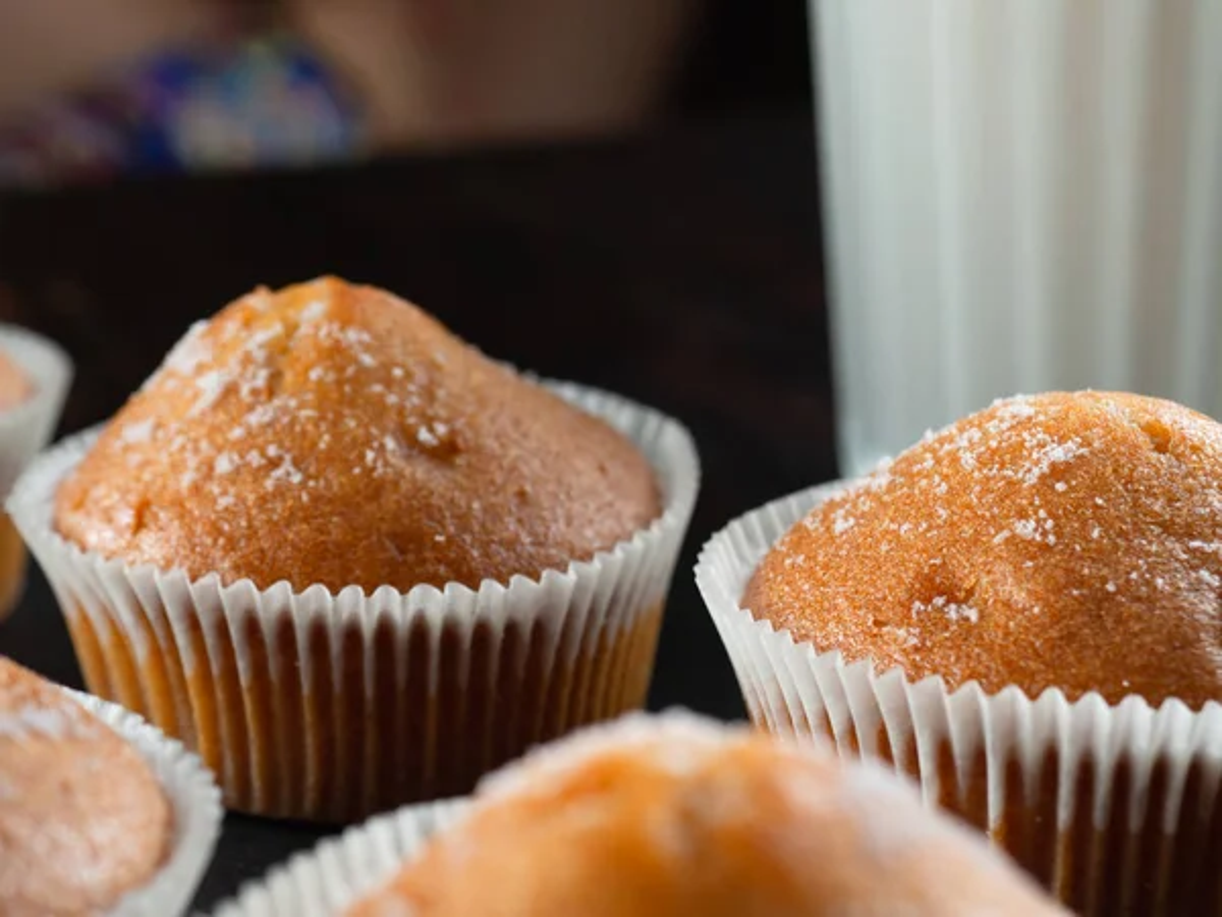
In the real world, how long is the cracked muffin top at (349, 455) (cm)? A rough figure will do.
6 cm
For this image, determine the depth of the pleated paper liner at (371, 655). [cm] A rough figure will do.
29 cm
Give me the depth of the cracked muffin top at (349, 455). [cm] A rough figure will do.
30 cm
